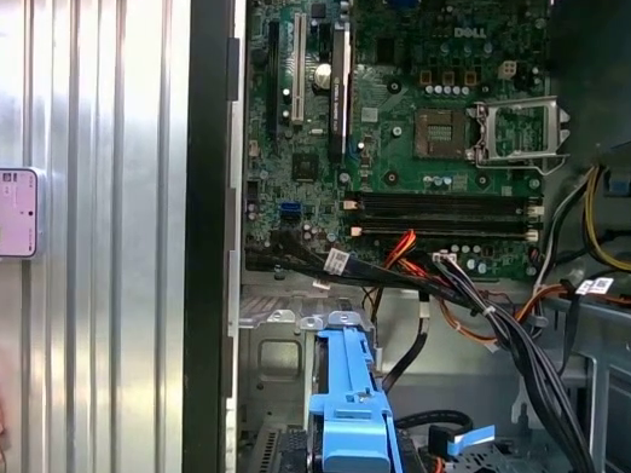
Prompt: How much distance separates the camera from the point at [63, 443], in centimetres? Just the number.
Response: 41.4

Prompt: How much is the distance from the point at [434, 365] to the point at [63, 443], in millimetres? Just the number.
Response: 334

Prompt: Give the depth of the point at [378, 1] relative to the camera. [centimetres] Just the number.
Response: 39.8

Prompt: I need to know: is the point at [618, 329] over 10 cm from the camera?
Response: yep

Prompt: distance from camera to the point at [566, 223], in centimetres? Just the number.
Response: 40.2

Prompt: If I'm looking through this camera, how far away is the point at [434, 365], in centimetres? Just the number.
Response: 41.3

